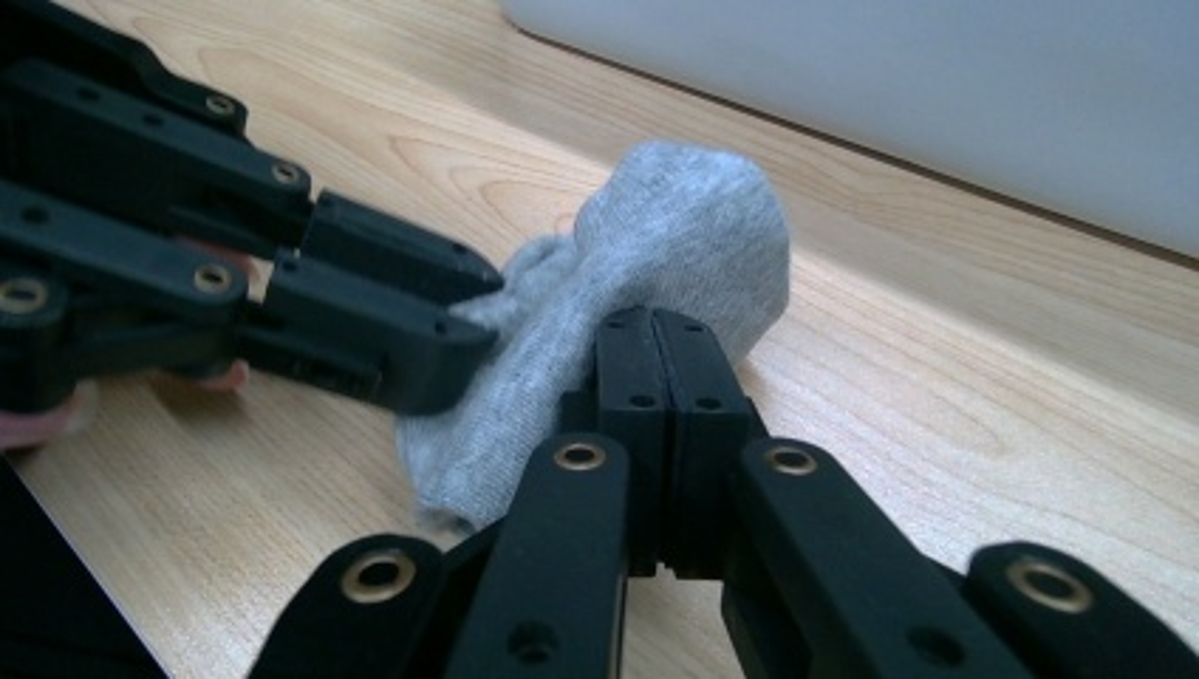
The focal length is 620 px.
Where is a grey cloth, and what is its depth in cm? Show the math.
Position in the image: (677, 247)
Edge pixels: (417, 493), (768, 181)
Size in the image = √((768 − 417)² + (493 − 181)²) = 470 px
True size ≈ 7.5 cm
Distance = focal length × true size / size in the image = 620 × 7.5 / 470 = 9.9 cm
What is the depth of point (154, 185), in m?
0.12
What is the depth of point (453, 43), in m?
0.24
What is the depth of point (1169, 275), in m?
0.15
